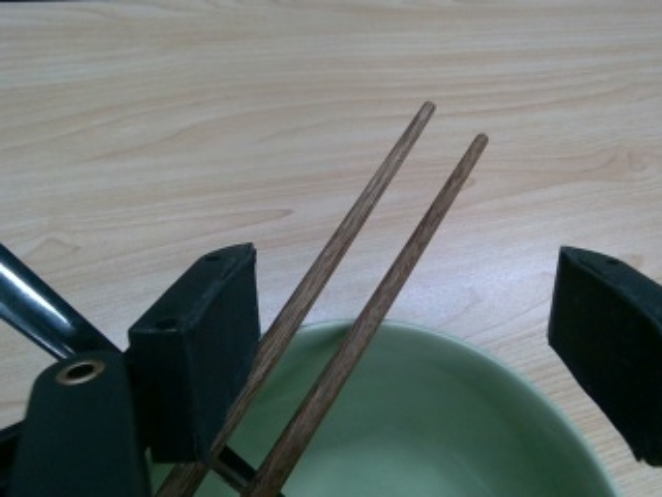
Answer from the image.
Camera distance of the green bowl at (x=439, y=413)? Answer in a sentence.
It's 5.1 inches away.

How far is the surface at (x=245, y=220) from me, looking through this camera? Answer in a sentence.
I'd estimate 8.3 inches.

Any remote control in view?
No

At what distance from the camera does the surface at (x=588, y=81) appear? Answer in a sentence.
It's 11.1 inches away.

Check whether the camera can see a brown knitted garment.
No

